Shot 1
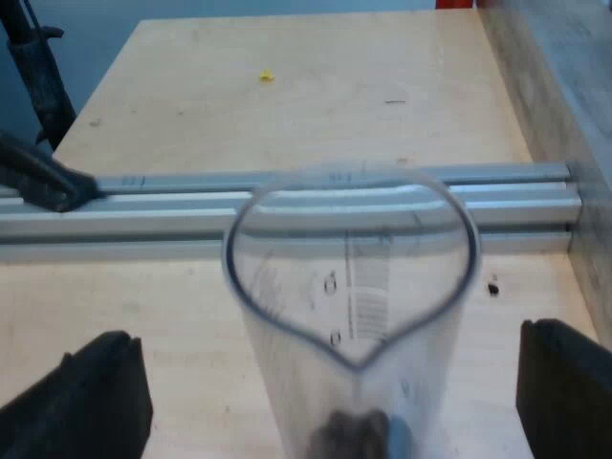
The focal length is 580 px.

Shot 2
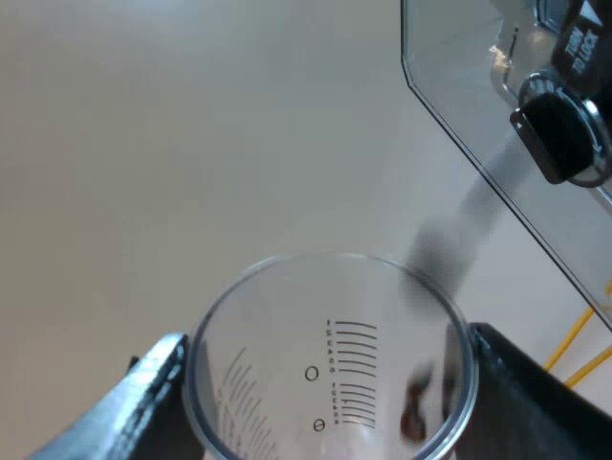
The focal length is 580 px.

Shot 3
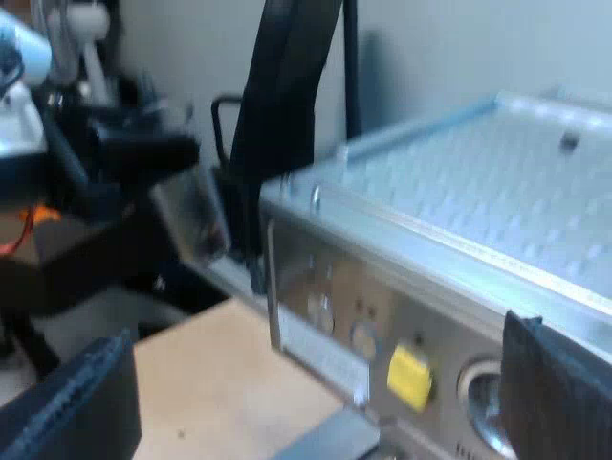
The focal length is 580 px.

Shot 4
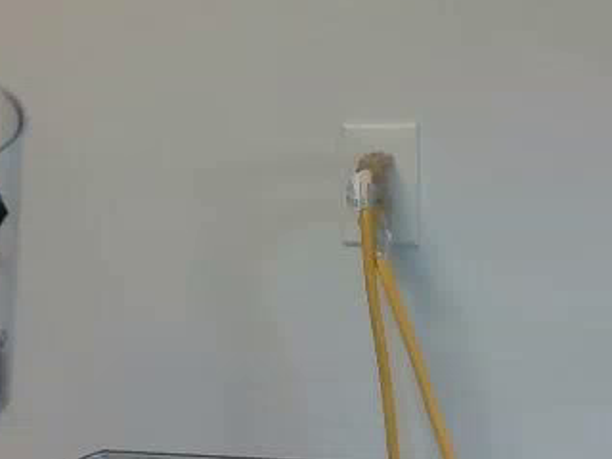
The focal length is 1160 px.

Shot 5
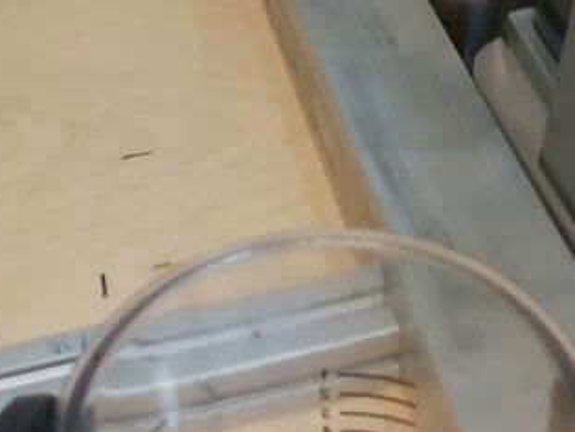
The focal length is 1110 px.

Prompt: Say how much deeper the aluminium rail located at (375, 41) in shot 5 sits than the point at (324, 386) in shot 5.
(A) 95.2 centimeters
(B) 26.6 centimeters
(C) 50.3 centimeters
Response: B

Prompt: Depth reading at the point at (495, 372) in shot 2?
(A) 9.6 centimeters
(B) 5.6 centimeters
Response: A

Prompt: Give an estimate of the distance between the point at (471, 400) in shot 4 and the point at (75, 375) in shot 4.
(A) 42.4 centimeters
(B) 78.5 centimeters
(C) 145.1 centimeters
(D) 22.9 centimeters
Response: A

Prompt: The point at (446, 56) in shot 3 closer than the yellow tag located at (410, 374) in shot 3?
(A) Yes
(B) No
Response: B

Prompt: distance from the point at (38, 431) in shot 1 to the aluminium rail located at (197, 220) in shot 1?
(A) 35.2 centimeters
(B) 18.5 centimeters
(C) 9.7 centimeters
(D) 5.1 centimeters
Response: B

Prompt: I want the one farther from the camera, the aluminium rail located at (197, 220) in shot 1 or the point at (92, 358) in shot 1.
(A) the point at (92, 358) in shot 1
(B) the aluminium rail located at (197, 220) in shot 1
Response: B

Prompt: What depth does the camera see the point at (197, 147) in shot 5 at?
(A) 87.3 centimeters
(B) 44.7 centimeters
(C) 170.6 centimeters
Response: B

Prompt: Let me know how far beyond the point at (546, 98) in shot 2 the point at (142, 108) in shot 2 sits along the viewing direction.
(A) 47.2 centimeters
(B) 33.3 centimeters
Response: A

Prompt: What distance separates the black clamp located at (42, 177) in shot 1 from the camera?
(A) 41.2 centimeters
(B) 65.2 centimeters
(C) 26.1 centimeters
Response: C

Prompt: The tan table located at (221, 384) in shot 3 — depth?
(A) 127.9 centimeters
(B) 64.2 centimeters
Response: B

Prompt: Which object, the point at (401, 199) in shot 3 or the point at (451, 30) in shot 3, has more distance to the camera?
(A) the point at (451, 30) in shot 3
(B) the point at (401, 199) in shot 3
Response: A

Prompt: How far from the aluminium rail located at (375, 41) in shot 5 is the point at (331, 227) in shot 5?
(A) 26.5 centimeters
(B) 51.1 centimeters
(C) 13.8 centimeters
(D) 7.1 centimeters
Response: D

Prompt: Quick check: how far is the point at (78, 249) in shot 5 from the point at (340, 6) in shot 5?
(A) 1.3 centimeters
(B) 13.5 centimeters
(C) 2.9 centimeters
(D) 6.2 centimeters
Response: B

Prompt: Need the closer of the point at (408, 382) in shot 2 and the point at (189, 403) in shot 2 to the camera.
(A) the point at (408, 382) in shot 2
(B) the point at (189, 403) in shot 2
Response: B

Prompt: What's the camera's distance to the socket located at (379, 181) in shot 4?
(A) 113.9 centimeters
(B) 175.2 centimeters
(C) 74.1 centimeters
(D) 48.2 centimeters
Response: A

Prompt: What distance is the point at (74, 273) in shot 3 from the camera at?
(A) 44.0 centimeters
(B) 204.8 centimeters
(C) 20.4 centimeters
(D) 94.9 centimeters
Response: D

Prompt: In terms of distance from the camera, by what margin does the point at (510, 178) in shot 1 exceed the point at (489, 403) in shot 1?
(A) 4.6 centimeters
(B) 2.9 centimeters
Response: A

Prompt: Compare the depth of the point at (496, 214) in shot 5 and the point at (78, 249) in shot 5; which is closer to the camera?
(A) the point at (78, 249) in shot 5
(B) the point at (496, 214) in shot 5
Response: B

